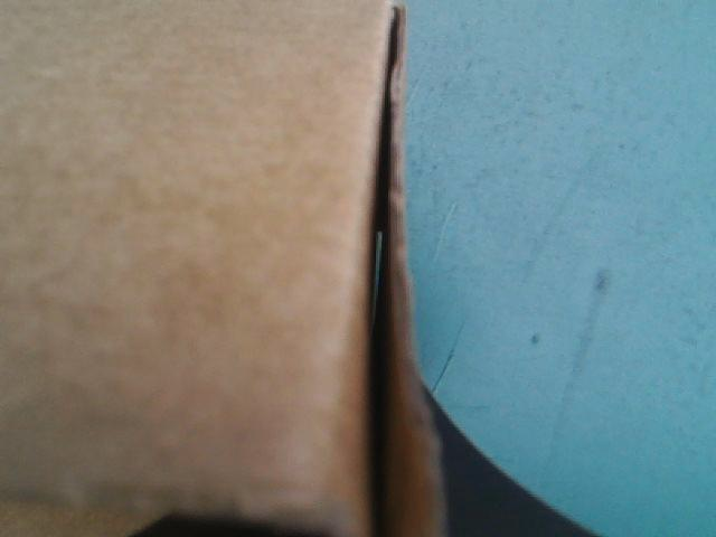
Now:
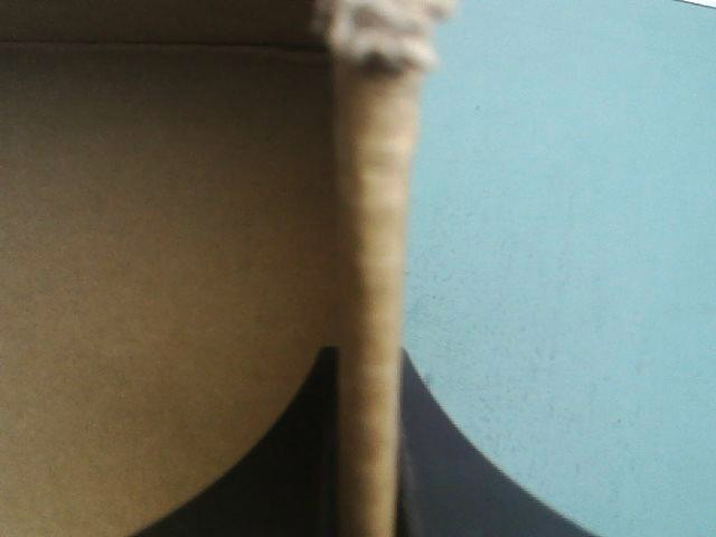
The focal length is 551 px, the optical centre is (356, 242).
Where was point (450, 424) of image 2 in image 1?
on the gripper
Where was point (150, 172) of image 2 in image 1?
out of view
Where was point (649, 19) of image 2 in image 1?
out of view
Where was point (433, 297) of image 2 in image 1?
[617, 148]
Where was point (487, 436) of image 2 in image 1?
[688, 369]
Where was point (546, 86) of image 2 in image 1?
out of view
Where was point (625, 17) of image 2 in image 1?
out of view
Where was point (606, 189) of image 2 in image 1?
out of view
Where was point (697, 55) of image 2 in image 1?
out of view
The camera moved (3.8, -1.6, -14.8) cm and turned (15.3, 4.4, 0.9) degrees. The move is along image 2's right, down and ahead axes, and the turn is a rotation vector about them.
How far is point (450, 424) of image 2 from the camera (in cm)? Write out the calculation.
In image 1: it moves with the camera, so can't triangulate
Depth by eye ≈ 8.6 cm
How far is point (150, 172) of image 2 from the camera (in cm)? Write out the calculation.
In image 1: out of view, so can't triangulate
Depth by eye ≈ 15.2 cm
